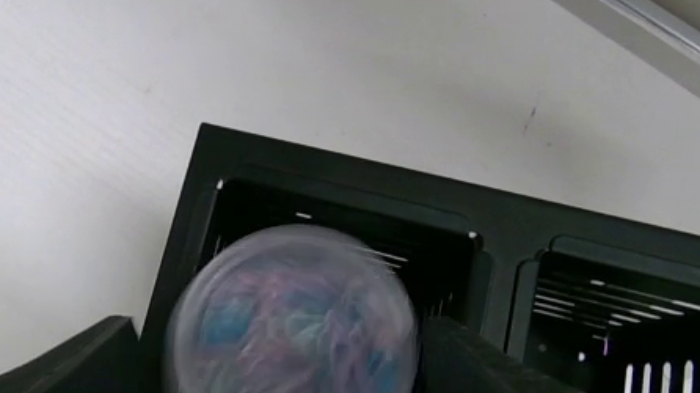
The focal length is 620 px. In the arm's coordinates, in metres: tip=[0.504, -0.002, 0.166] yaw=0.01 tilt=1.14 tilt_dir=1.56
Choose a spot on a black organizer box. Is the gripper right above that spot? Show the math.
Black organizer box: pixel (672, 324)
Going straight down, the gripper lands at: (278, 329)
Error right in the image ≈ 0.137 m
Error up in the image ≈ 0.010 m
Image right, in the arm's axes = (cos(yaw), sin(yaw)) = (cos(0.01), sin(0.01)) = (1.000, 0.010)
Image up, in the arm's axes = (-sin(yaw), cos(yaw)) = (-0.010, 1.000)
Move = error right · image right + error up · image up = 0.137 · (1.000, 0.010) + 0.010 · (-0.010, 1.000) = (0.137, 0.011) m
New position = tip + move = (0.504, -0.002) + (0.137, 0.011) = (0.641, 0.009) m
Length of the move = √(0.137² + 0.011²) = 0.137 m
Lined up (within 0.02 m)? 0.137 ≥ 0.02, so no
